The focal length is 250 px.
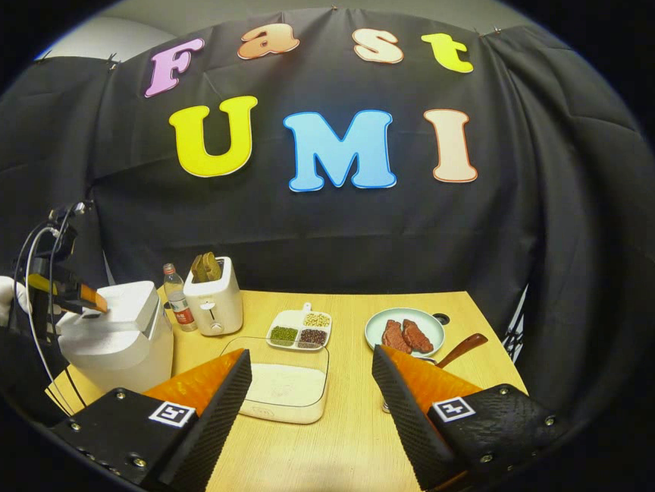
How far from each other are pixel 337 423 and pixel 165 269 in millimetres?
539

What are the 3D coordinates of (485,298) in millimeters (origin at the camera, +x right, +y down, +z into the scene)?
(628, 225, 795)

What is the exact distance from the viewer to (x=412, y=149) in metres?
0.71

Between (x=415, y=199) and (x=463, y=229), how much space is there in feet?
0.73

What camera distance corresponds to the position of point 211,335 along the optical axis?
545 mm

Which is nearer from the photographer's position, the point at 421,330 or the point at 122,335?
the point at 122,335

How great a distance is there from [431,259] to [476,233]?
206 mm

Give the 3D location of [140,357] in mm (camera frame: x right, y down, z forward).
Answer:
(-336, 230, 300)

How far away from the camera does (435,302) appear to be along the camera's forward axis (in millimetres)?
678

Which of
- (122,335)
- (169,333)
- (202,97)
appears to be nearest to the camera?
(122,335)

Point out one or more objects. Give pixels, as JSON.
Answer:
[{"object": "wooden table", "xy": [345, 443]}]

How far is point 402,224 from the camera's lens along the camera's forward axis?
782 millimetres

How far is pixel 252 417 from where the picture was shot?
1.044 feet

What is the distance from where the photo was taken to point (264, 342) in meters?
0.53

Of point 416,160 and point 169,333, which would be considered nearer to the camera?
point 169,333

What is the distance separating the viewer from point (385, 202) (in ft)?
2.51

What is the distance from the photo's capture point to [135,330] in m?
0.32

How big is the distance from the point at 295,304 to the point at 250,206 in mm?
388
